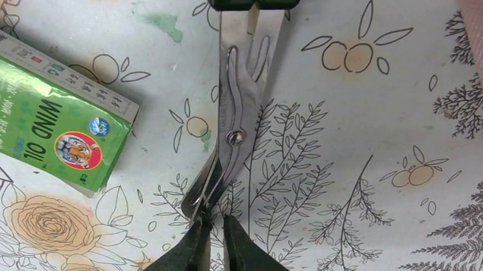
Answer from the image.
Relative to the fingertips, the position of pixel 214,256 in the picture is lower.
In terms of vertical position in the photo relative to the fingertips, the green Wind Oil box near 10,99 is further up.
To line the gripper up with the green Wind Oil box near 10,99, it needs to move 6.1cm left.
